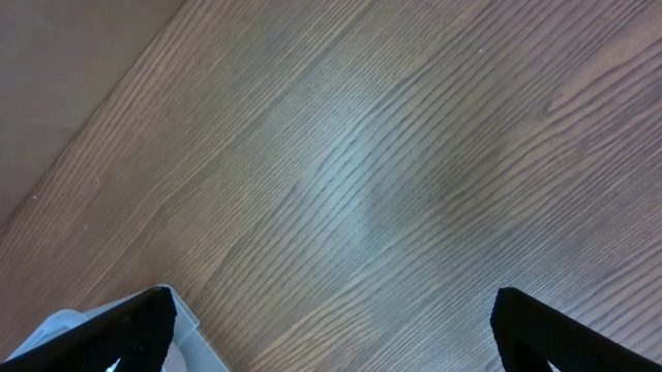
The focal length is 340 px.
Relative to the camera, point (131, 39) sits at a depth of 39.4 centimeters.
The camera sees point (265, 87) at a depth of 38.8 centimeters.
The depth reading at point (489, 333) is 35.5 centimeters.
